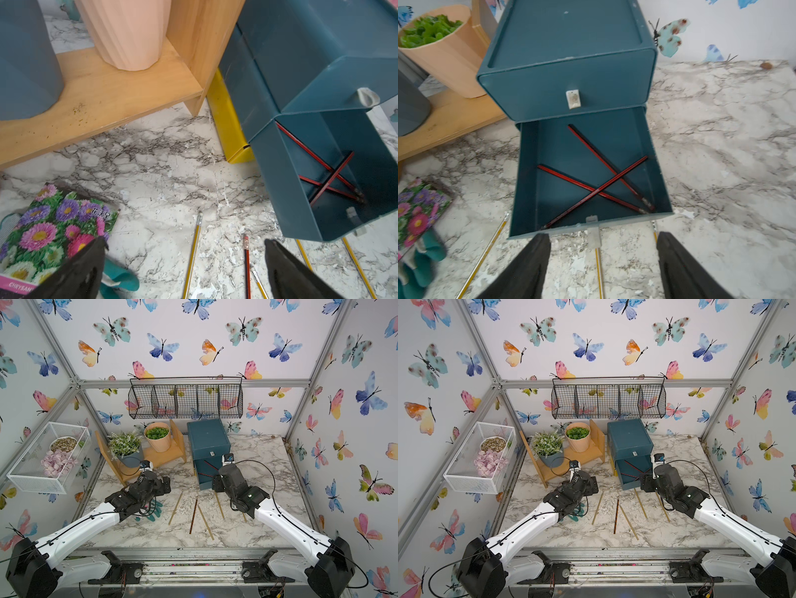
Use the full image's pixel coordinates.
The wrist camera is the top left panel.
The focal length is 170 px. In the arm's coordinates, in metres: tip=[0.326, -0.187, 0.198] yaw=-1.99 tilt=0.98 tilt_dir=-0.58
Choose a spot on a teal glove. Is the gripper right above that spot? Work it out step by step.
Teal glove: pixel (120, 279)
Going straight down, the gripper lands at: (155, 247)
Error right in the picture ≈ -0.043 m
Error up in the picture ≈ -0.034 m
Picture right, in the arm's axes = (cos(yaw), sin(yaw)) = (cos(-1.99), sin(-1.99)) = (-0.407, -0.913)
Picture up, in the arm's axes = (-sin(yaw), cos(yaw)) = (0.913, -0.407)
Move = error right × picture right + error up × picture up = -0.043 × (-0.407, -0.913) + (-0.034) × (0.913, -0.407) = (-0.014, 0.053) m
Target = tip + move = (0.326, -0.187) + (-0.014, 0.053) = (0.312, -0.134) m
Length of the move = √((-0.014)² + 0.053²) = 0.055 m
Lined up (within 0.02 m)? 0.055 ≥ 0.02, so no
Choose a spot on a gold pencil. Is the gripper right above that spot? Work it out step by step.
Gold pencil: pixel (194, 248)
Going straight down, the gripper lands at: (155, 247)
Error right in the picture ≈ 0.060 m
Error up in the picture ≈ -0.001 m
Picture right, in the arm's axes = (cos(yaw), sin(yaw)) = (cos(-1.99), sin(-1.99)) = (-0.407, -0.913)
Picture up, in the arm's axes = (-sin(yaw), cos(yaw)) = (0.913, -0.407)
Move = error right × picture right + error up × picture up = 0.060 × (-0.407, -0.913) + (-0.001) × (0.913, -0.407) = (-0.025, -0.054) m
Target = tip + move = (0.326, -0.187) + (-0.025, -0.054) = (0.301, -0.241) m
Length of the move = √((-0.025)² + (-0.054)²) = 0.060 m
Lined up (within 0.02 m)? 0.060 ≥ 0.02, so no
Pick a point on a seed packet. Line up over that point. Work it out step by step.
Seed packet: pixel (54, 233)
Going straight down, the gripper lands at: (155, 247)
Error right in the picture ≈ -0.135 m
Error up in the picture ≈ 0.015 m
Picture right, in the arm's axes = (cos(yaw), sin(yaw)) = (cos(-1.99), sin(-1.99)) = (-0.407, -0.913)
Picture up, in the arm's axes = (-sin(yaw), cos(yaw)) = (0.913, -0.407)
Move = error right × picture right + error up × picture up = -0.135 × (-0.407, -0.913) + 0.015 × (0.913, -0.407) = (0.069, 0.117) m
Target = tip + move = (0.326, -0.187) + (0.069, 0.117) = (0.395, -0.070) m
Length of the move = √(0.069² + 0.117²) = 0.136 m
Already lined up (within 0.02 m)? 0.136 ≥ 0.02, so no
